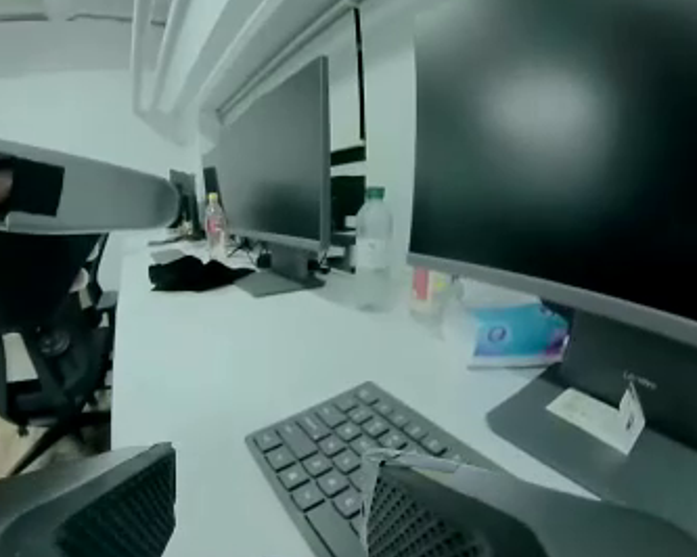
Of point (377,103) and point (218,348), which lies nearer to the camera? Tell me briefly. Looks like point (218,348).
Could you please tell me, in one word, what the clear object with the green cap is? Bottle
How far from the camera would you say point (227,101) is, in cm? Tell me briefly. 204.1 cm, roughly.
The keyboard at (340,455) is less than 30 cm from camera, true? yes
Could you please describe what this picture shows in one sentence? A gripper is held over a white office desk with a grey keyboard, black-screened monitors, plastic bottles and a blue and white packet, with a dark office chair off to the left.
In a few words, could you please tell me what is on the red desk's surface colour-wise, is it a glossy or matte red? Neither, the desk is white.
